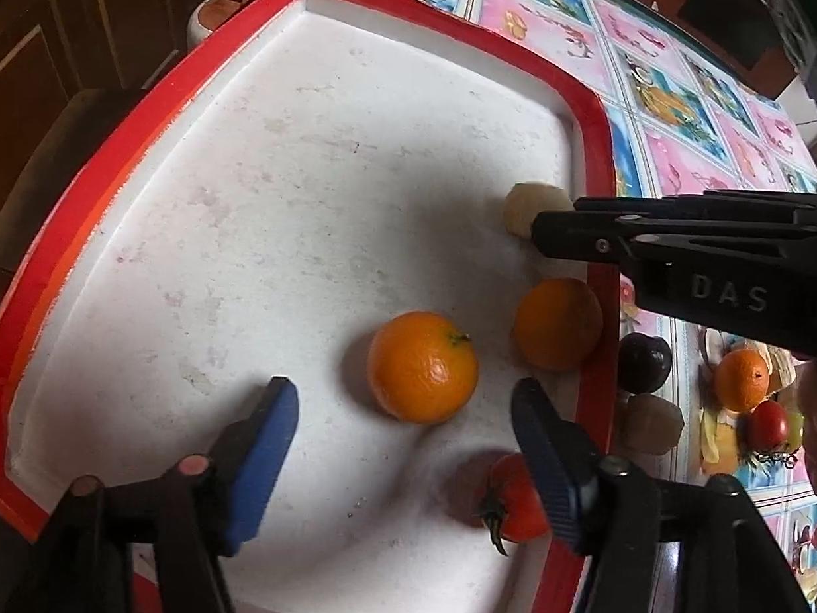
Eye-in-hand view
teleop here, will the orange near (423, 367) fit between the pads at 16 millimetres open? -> No.
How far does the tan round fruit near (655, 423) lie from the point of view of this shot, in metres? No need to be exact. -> 0.13 metres.
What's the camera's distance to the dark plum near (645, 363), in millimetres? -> 148 millimetres.
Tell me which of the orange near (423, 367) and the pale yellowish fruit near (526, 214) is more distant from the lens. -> The pale yellowish fruit.
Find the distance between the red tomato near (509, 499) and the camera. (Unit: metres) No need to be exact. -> 0.11 metres.
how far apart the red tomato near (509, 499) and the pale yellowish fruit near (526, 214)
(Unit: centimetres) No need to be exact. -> 11 centimetres.
